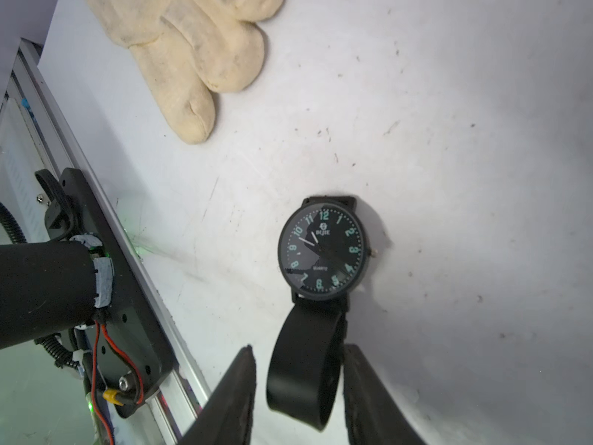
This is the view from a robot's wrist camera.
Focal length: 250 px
Q: Please give distance of the black watch at (323, 250) from the point at (212, 235).
A) 0.044 meters B) 0.080 meters
A: B
Q: Looking at this photo, is the point at (42, 296) or the black watch at (323, 250) farther from where the picture was taken?
A) the black watch at (323, 250) B) the point at (42, 296)
A: B
Q: Camera-to-point at (377, 338) range?
A) 0.068 meters B) 0.110 meters C) 0.042 meters D) 0.026 meters
A: B
Q: Distance to the point at (212, 235) exceeds distance to the point at (327, 144) by how much?
A) 0.057 meters B) 0.035 meters
A: B
Q: please estimate depth for the point at (587, 428)
A) 0.142 meters B) 0.081 meters
A: B
Q: How far off is the point at (366, 58) from whoever took this picture?
A) 0.062 meters B) 0.111 meters
A: B
Q: Straight-line distance, the point at (366, 58) to the point at (327, 144)?
A) 0.085 meters B) 0.039 meters C) 0.185 meters D) 0.018 meters
A: B
Q: Tell me how far into the scene the point at (485, 230) sits, measured from the camera.
A) 0.045 meters B) 0.092 meters
A: B
